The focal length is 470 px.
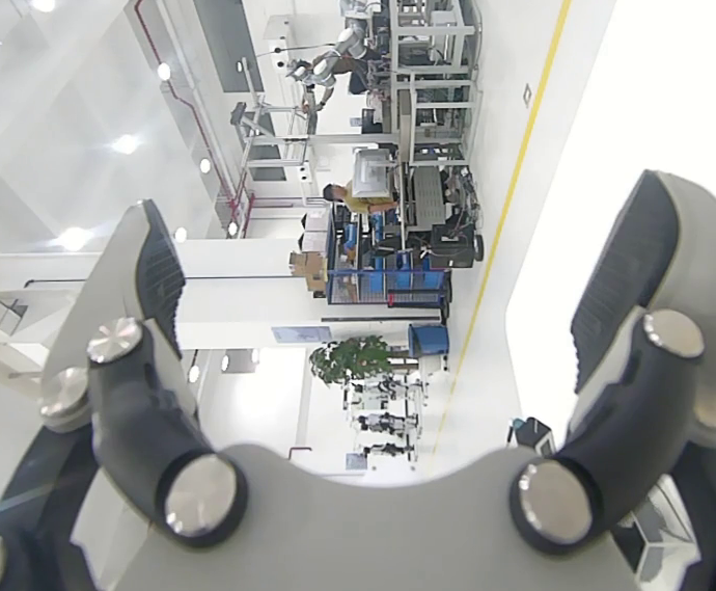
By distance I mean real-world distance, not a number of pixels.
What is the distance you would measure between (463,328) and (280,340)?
2472 mm

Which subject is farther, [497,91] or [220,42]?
[220,42]

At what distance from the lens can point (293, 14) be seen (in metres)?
5.916

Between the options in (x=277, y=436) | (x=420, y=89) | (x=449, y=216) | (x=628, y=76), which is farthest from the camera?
(x=277, y=436)

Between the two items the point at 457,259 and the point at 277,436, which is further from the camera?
the point at 277,436

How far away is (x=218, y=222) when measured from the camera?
772.7 cm

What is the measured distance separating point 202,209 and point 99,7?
337.5 cm

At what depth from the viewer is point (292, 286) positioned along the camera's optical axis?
614.0 centimetres

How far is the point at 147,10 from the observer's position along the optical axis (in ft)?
17.858

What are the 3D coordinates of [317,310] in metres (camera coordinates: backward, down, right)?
(-6.044, 0.097, -0.494)

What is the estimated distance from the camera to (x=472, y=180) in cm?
451.7

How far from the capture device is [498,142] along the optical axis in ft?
11.364

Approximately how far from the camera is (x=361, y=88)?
437.2cm

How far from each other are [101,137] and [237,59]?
235.2 centimetres

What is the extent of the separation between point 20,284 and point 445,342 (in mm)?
4599

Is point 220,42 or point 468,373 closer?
point 468,373

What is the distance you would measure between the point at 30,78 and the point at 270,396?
17.786ft

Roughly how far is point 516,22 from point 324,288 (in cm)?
386.8

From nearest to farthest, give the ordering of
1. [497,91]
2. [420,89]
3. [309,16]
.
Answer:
[497,91]
[420,89]
[309,16]

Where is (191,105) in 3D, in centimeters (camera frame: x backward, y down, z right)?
(-651.4, -283.5, -249.4)

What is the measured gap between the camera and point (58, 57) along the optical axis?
159.72 inches

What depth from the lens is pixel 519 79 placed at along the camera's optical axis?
2.789 metres

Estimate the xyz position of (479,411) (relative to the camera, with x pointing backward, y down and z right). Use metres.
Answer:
(-4.745, 1.014, 1.167)
